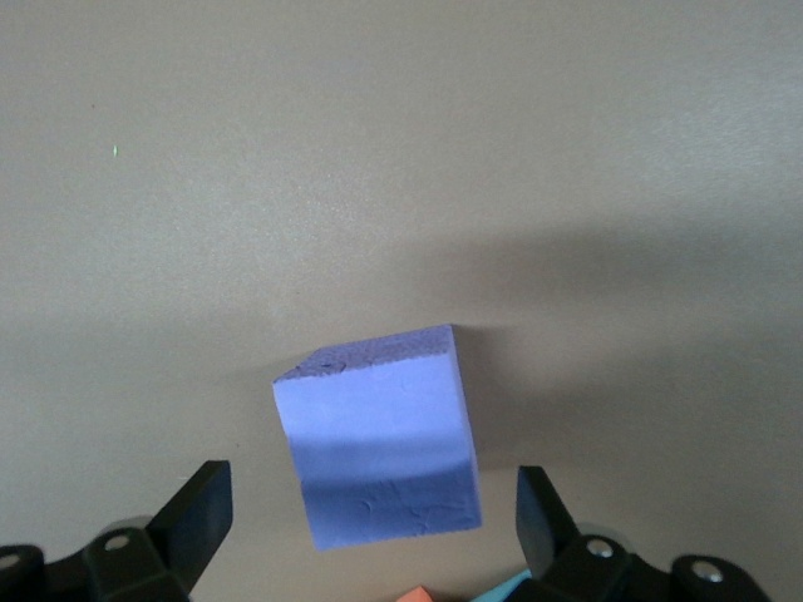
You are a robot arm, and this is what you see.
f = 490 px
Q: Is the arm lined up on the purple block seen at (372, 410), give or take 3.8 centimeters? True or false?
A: True
